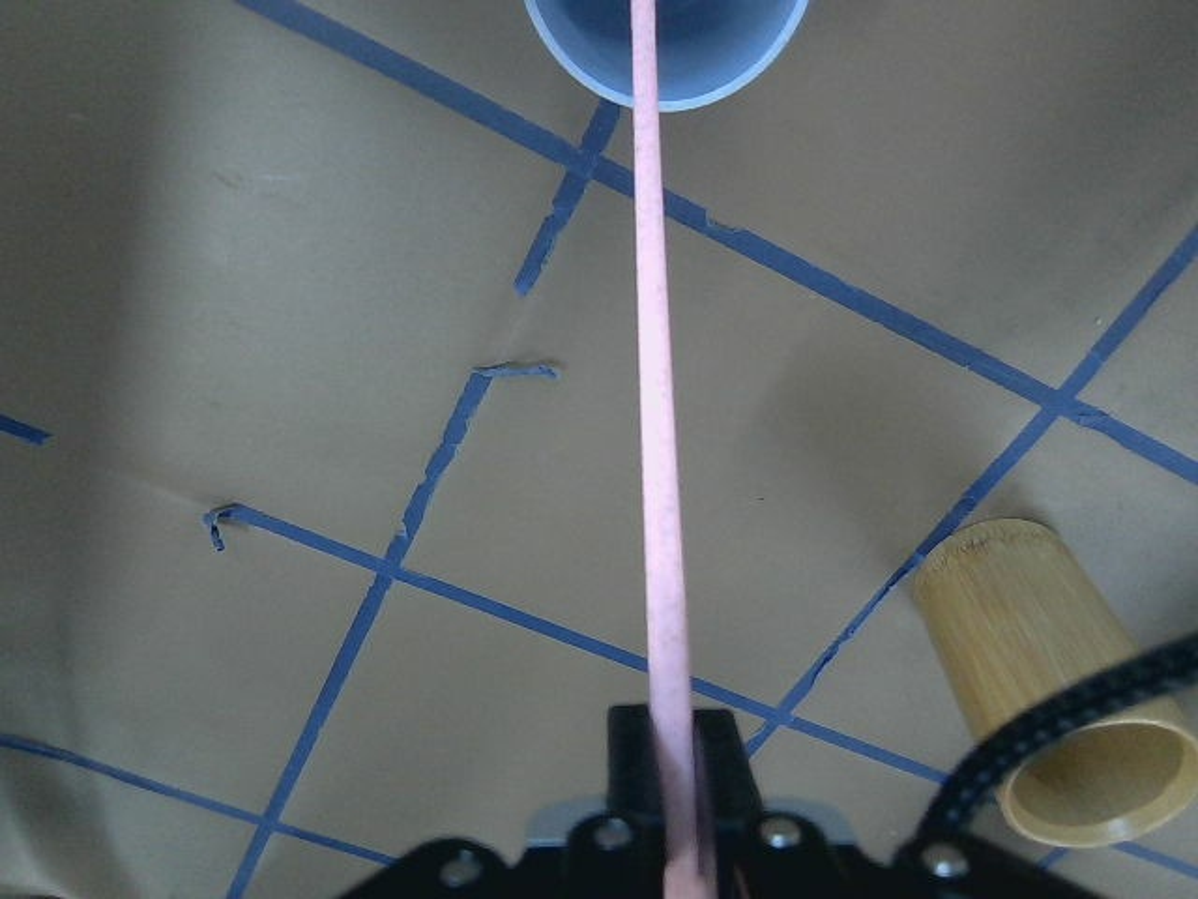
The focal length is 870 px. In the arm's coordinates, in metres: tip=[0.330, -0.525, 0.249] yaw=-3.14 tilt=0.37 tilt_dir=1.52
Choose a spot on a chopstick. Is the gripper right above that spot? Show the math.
Chopstick: at (656, 412)
Where the gripper would land: (638, 312)
Error right in the image ≈ -0.001 m
Error up in the image ≈ 0.047 m, after correcting for the viewing angle (in raw pixels, the point is below the landing spot)
Image right, in the arm's axes = (cos(yaw), sin(yaw)) = (cos(-3.14), sin(-3.14)) = (-1.000, -0.002)
Image up, in the arm's axes = (-sin(yaw), cos(yaw)) = (0.002, -1.000)
Move = error right × image right + error up × image up = -0.001 × (-1.000, -0.002) + 0.047 × (0.002, -1.000) = (0.001, -0.047) m
New position = tip + move = (0.330, -0.525) + (0.001, -0.047) = (0.331, -0.572) m
Distance to move = √(0.001² + (-0.047)²) = 0.047 m
Lined up (within 0.02 m)? 0.047 ≥ 0.02, so no
